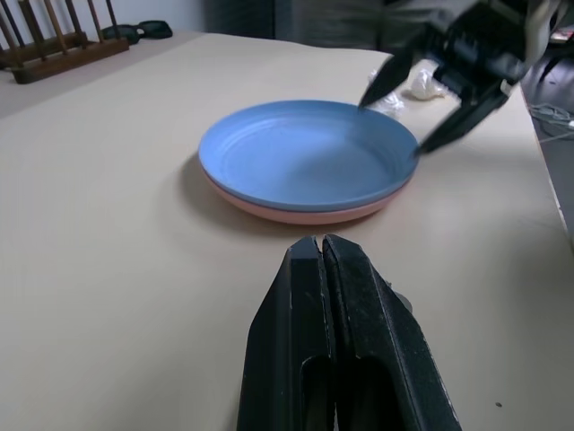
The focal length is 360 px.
(1) Which one's nearer, the point at <402, 110> or the salmon pink plate seen at <296, 216>? Reply in plain English.
Solution: The salmon pink plate seen at <296, 216>, it seems.
(2) Which one's nearer, the point at <385, 222> or the point at <278, 164>? Reply in plain English.
Solution: The point at <385, 222>, it seems.
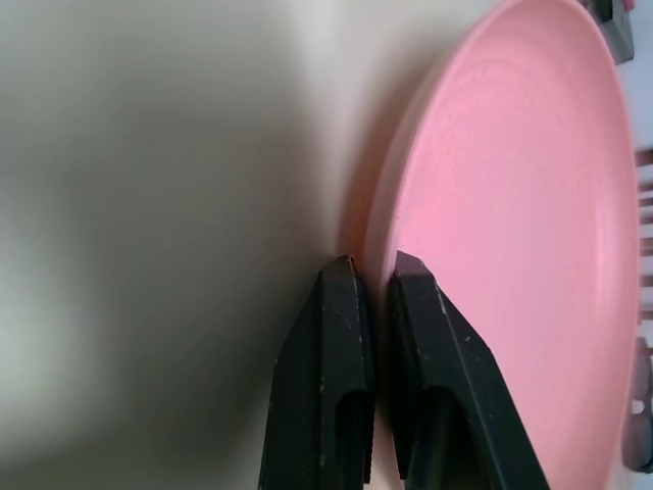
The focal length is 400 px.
(3) Which one's nearer, the point at <602, 456> or the point at <232, 72>? Reply in plain English.
Solution: The point at <232, 72>, it seems.
(4) Which one's nearer, the pink plate seen at <509, 205> or the point at <466, 230>? Reply in plain English.
Solution: The point at <466, 230>, it seems.
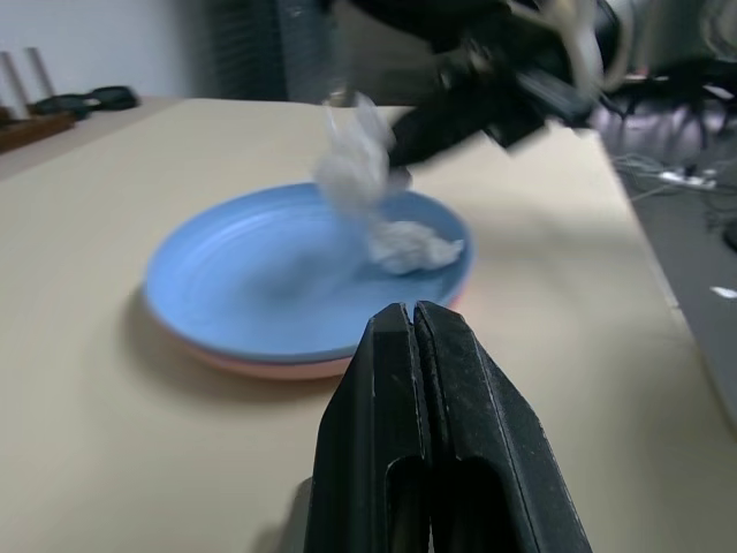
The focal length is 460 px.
(5) Which one's nearer, the pink plate seen at <264, 365> or the point at <491, 128>? Reply in plain English.
Solution: The pink plate seen at <264, 365>, it seems.
(6) Which one's nearer, the point at <309, 249> or the point at <396, 160>? Reply in plain English.
Solution: The point at <396, 160>, it seems.
